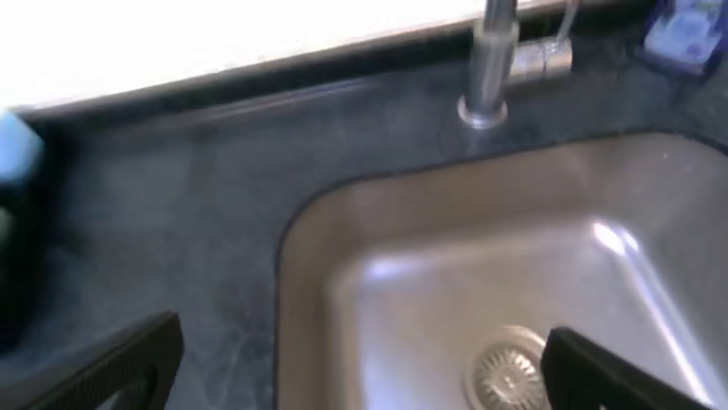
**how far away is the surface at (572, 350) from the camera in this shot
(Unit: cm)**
Depth: 8.4 centimetres.

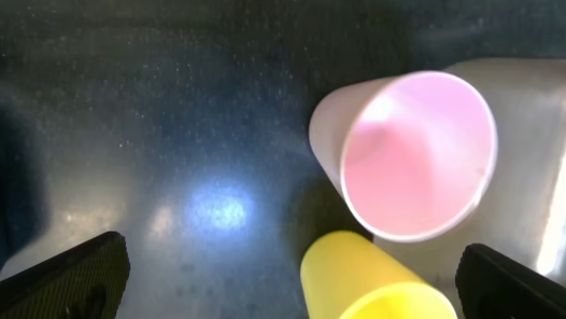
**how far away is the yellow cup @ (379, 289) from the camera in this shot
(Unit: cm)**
Depth: 17.4 centimetres.

